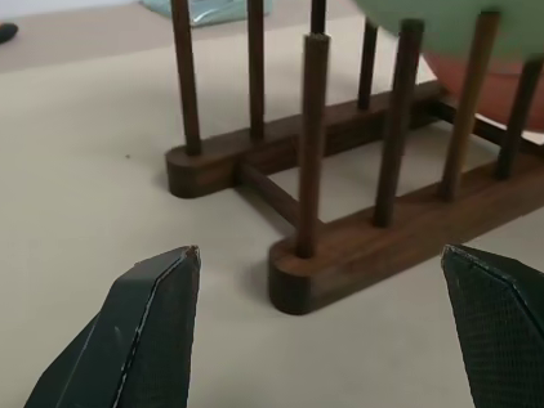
which one is more distant point (475, 317) or point (535, 326) point (475, 317)
Camera-to-point (337, 233) range (cm)? 19.6
What depth would a depth sensor at the camera report for point (312, 370) (cm)? 15.8
In this picture, how far from the camera is point (257, 328) (cm)? 17.5
Which has the larger distance to the camera, point (143, 368) or point (304, 317)? point (304, 317)
Tell me the distance between point (337, 233) and point (312, 370). Report lengths in cm. 5.8
